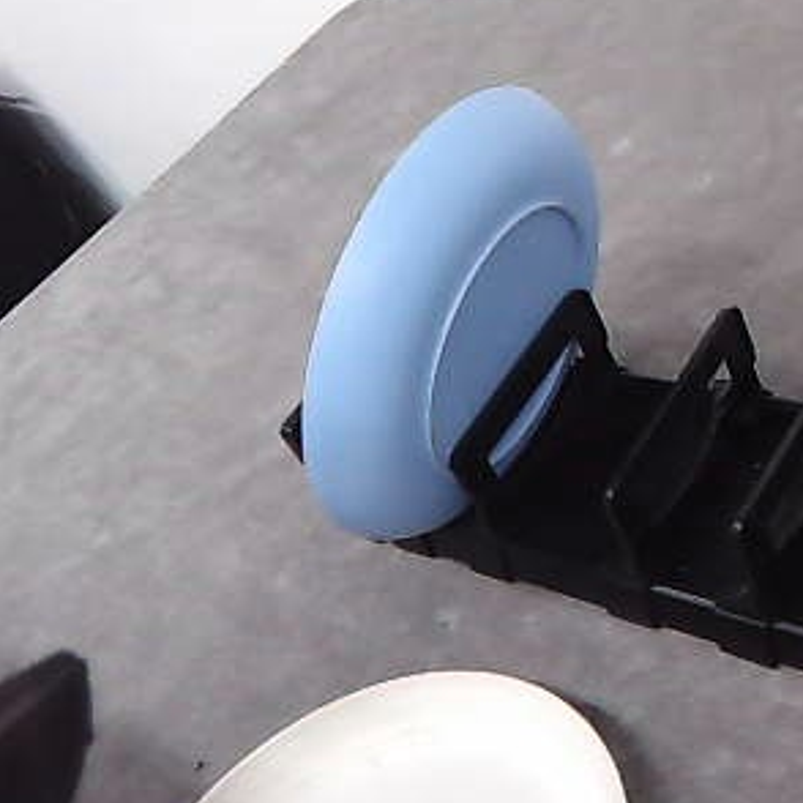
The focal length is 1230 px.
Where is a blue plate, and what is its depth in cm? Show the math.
Position in the image: (473, 233)
Edge pixels: (328, 511), (556, 109)
Span in pixels = √((556 - 328)² + (511 - 109)²) = 462 px
Physical span ≈ 18.5 cm
Depth = focal length × physical span / span in pixels = 1230 × 18.5 / 462 = 49.3 cm
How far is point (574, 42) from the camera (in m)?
0.891
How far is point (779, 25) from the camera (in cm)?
79.3
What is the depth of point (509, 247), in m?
0.483
